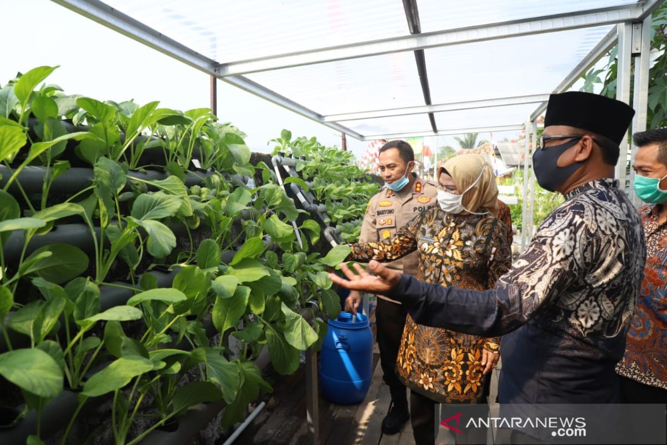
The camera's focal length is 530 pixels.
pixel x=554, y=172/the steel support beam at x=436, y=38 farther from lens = The steel support beam at x=436, y=38
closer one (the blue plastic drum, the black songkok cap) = The black songkok cap
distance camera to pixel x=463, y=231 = 7.2 feet
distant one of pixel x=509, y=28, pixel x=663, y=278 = Pixel x=509, y=28
